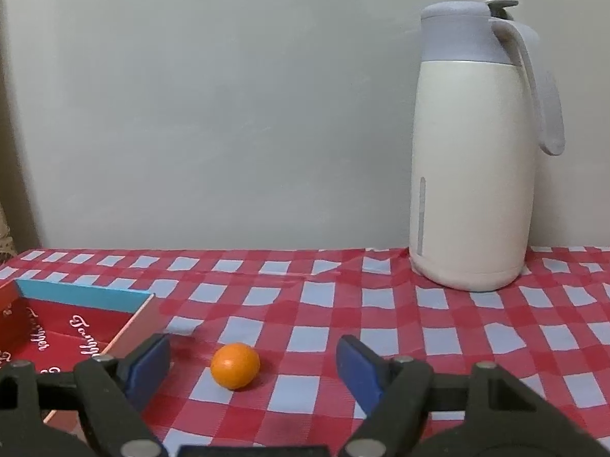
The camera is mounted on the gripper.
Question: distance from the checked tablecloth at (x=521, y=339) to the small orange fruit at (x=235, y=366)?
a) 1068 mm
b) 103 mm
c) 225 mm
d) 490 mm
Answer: c) 225 mm

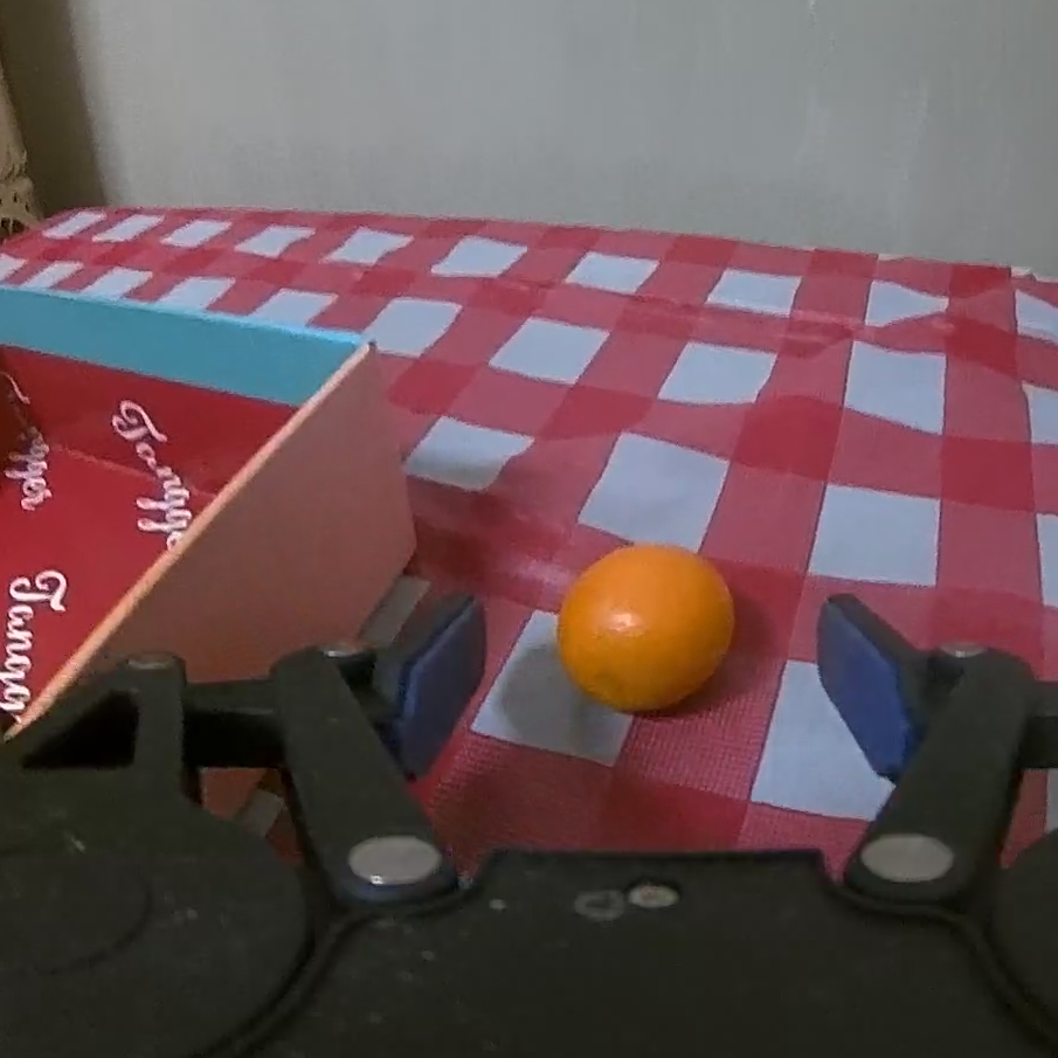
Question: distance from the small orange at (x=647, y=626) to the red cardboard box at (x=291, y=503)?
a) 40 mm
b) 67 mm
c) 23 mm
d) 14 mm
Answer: b) 67 mm

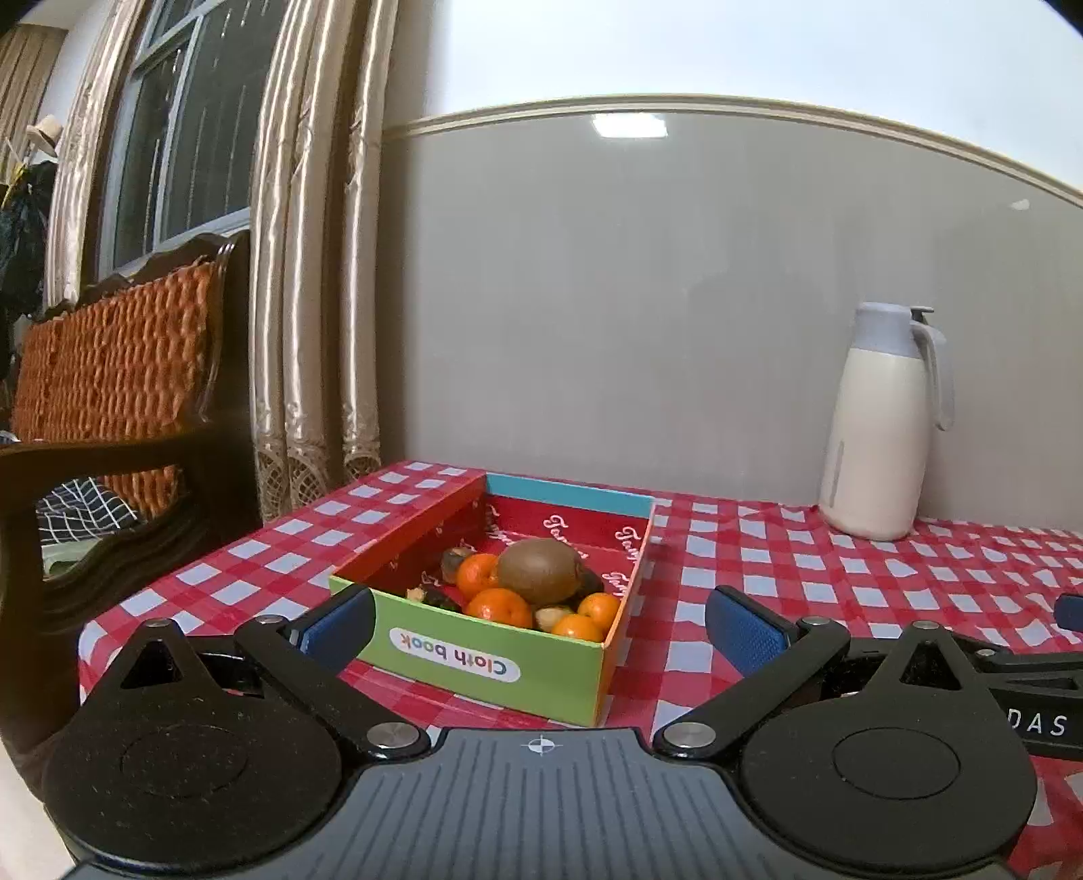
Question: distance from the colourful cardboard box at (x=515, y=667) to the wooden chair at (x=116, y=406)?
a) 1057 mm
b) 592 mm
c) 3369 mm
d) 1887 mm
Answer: a) 1057 mm

